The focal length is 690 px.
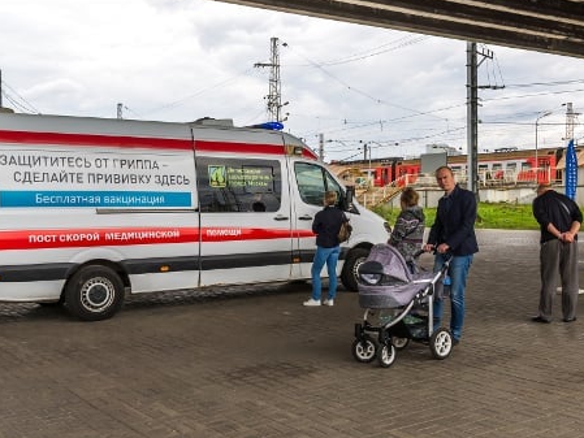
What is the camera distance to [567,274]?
8686 mm

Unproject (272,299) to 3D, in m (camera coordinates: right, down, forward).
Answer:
(-0.31, 1.29, 11.09)

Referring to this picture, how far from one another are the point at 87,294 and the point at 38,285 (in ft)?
2.08

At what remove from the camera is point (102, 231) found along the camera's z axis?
944 cm

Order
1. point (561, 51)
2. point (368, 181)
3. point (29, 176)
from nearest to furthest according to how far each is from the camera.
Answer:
point (29, 176) < point (561, 51) < point (368, 181)

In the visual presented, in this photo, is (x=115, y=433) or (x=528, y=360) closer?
(x=115, y=433)

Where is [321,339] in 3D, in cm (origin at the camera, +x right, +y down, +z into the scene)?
(34, 139, 794)

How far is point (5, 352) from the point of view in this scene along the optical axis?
761 cm

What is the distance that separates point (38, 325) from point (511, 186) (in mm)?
49237

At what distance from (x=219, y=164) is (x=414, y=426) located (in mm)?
6320

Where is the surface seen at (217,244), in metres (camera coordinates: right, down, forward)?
(-1.09, 0.38, 10.30)

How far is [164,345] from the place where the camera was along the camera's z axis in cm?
786

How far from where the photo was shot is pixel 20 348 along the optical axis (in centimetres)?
779

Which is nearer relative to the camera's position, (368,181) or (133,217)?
(133,217)

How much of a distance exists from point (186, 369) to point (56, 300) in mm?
3508

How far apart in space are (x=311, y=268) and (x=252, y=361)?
4264mm

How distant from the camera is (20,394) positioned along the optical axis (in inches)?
234

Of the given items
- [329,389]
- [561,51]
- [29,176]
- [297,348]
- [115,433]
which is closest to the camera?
[115,433]

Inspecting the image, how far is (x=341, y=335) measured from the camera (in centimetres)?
813

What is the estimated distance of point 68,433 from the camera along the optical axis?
4904 mm

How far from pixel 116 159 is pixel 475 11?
14.9 m

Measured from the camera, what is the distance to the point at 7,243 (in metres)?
8.81

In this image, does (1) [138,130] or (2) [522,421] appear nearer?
(2) [522,421]
